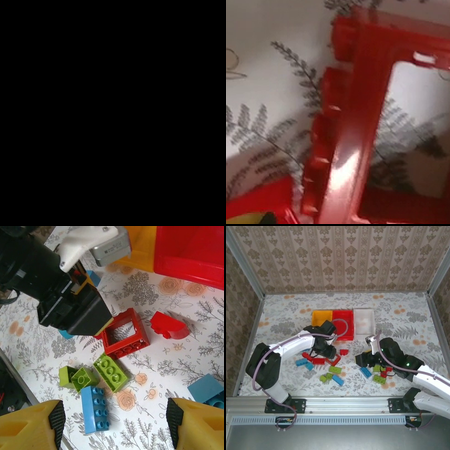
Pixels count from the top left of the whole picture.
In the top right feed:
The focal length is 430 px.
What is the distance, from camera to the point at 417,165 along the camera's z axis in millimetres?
156

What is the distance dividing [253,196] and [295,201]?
15mm

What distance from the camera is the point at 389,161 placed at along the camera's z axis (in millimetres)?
154

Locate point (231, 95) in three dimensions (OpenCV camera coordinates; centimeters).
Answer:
(-3.4, -0.5, 14.2)

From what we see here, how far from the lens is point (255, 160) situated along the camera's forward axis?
15.1cm

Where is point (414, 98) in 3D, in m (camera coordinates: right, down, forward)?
(0.026, -0.005, 0.146)

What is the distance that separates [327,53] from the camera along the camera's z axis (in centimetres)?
13.9

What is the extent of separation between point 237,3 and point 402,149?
74mm

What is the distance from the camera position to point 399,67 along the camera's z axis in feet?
0.465

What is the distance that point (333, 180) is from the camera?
123 millimetres

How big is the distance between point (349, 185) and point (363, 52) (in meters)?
0.039

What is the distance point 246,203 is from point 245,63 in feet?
0.150

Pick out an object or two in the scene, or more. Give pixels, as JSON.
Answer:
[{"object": "flat red brick", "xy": [258, 205]}]

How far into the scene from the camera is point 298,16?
13.4cm

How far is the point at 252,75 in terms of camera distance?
0.140 meters
